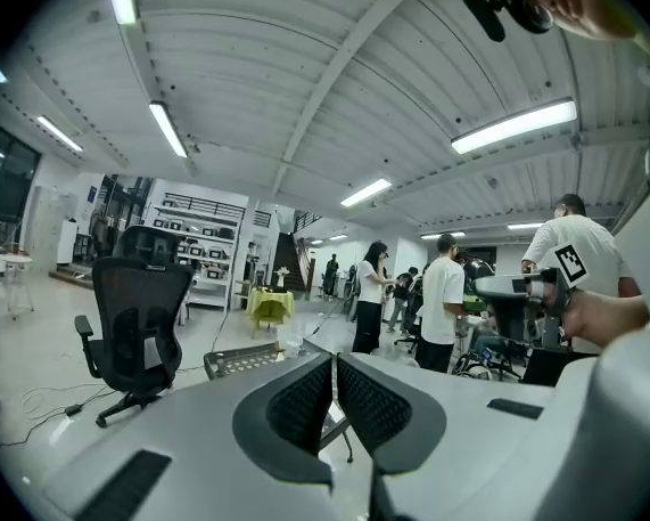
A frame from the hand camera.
From where the picture was taken, the spot at x=331, y=324 is about 364 centimetres away.
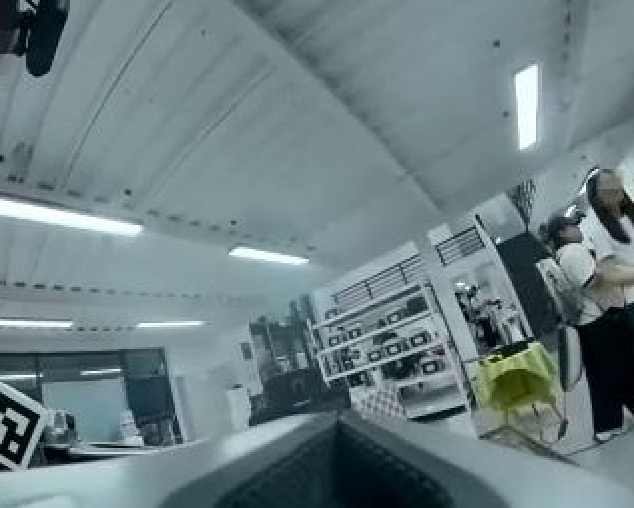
From where the picture was taken, the spot at x=132, y=118 is about 173 centimetres away.
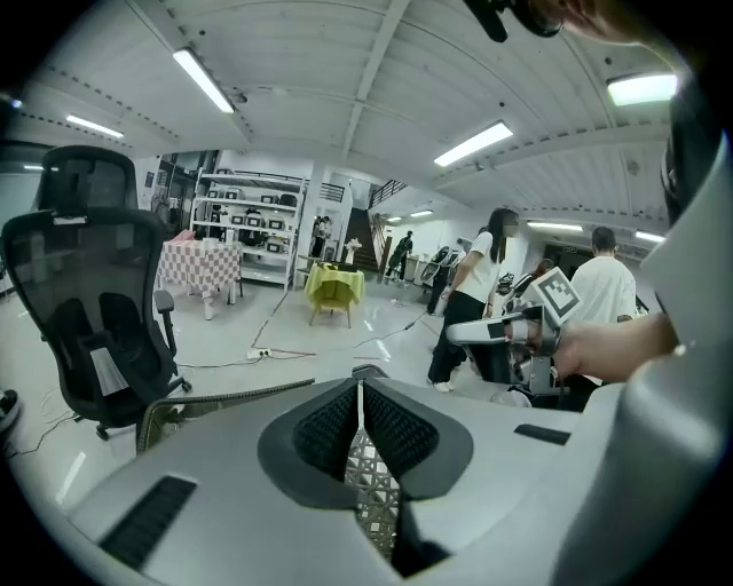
From where the picture was taken, the spot at x=385, y=325 is about 251 centimetres away.
